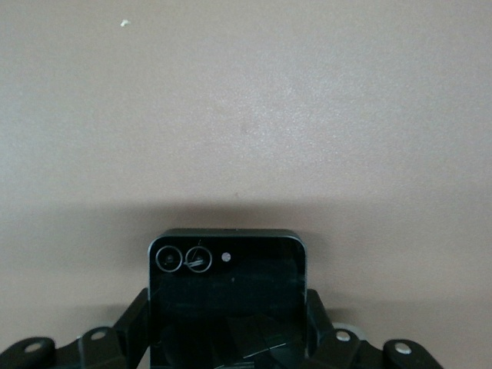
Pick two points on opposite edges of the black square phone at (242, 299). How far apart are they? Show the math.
Actual size ~ 6.9 cm
Edges: (149, 299), (305, 299)
Size in the image = 305 - 149 = 156 px
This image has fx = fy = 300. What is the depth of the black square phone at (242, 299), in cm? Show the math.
Distance from the camera = focal length * actual size / size in the image = 300 * 6.9 / 156 = 13.3 cm
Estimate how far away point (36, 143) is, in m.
0.145
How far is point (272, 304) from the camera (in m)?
0.132
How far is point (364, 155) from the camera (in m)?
0.144
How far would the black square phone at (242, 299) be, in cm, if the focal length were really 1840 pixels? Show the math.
Distance from the camera = focal length * actual size / size in the image = 1840 * 6.9 / 156 = 81.4 cm
